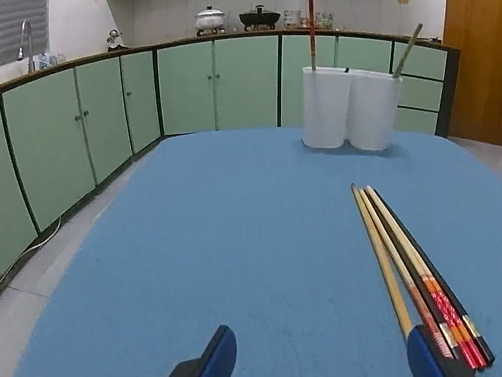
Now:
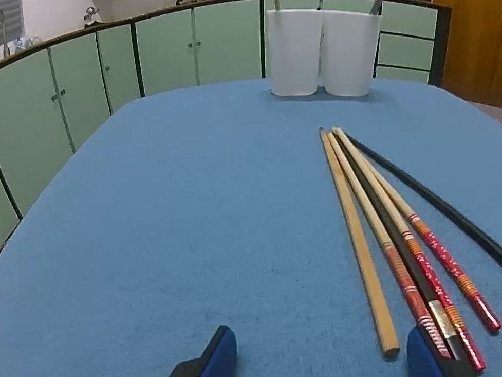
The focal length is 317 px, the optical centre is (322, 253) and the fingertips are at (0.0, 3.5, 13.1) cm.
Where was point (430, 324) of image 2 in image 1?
[440, 338]
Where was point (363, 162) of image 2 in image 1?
[392, 221]
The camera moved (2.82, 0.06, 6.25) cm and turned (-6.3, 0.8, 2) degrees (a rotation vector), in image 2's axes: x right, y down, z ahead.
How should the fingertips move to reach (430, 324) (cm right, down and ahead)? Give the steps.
Match in image 1: (440, 338)
Lens distortion: too large to triangulate
Estimated depth: about 13.2 cm
Right of the camera: about 4.8 cm
Down from the camera: about 3.1 cm
Offset = (right, down, depth) - fingertips = (4.8, 3.1, 13.2) - (0.0, 3.5, 13.1) = (4.8, -0.4, 0.1) cm
Between the fingers? maybe
